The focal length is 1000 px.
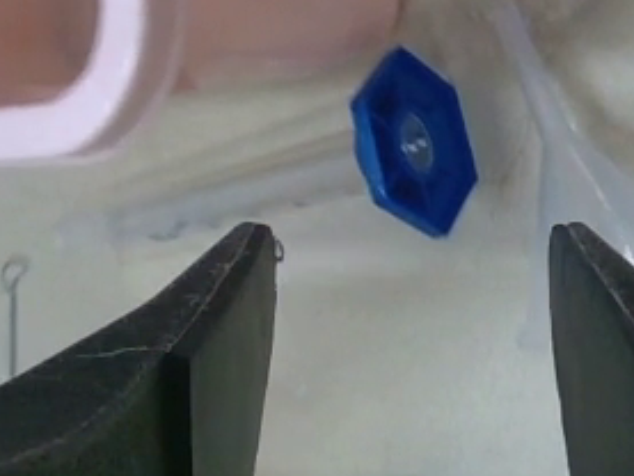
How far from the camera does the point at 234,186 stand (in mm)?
370

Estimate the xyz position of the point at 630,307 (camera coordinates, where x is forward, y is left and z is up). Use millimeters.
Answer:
(105, -34, -7)

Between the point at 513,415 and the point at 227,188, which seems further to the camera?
the point at 227,188

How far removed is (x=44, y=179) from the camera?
1.394ft

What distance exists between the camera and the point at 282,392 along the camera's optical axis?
1.217 ft

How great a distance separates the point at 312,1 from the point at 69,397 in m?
0.196

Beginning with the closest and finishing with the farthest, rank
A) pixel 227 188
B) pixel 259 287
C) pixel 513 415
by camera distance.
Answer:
pixel 259 287 < pixel 513 415 < pixel 227 188

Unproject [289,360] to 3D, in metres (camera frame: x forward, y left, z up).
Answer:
(0.367, 0.009, -0.043)

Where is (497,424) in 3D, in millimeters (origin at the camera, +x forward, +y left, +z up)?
(323, -59, -60)

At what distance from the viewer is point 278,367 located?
37.1cm

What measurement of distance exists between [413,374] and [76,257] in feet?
0.520

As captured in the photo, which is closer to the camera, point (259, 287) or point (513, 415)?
point (259, 287)

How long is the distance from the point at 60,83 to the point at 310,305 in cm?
13.9

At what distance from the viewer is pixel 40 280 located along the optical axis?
0.436 meters

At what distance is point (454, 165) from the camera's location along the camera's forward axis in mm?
306

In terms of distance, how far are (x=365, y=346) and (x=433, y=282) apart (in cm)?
3.7

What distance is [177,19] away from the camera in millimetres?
193

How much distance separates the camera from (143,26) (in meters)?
0.190

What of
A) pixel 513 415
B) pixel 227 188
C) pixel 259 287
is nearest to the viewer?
pixel 259 287

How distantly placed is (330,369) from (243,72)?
0.139 meters

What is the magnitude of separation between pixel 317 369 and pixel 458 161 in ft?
0.324

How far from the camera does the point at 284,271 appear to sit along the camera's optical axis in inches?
14.27
